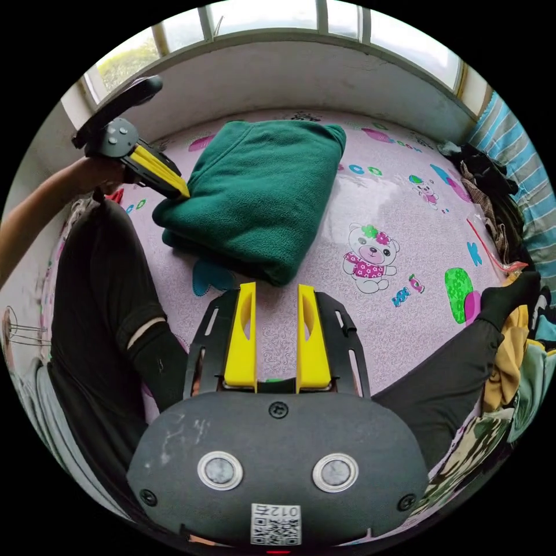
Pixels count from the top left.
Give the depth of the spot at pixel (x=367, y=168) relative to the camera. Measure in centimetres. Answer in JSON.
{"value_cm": 33.8}
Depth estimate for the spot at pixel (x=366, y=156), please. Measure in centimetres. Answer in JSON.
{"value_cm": 35.8}
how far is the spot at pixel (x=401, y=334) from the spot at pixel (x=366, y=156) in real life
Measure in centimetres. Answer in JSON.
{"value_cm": 49.9}
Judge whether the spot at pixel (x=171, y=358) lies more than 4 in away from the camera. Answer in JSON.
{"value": true}
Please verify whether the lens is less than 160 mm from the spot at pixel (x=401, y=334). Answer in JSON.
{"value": false}
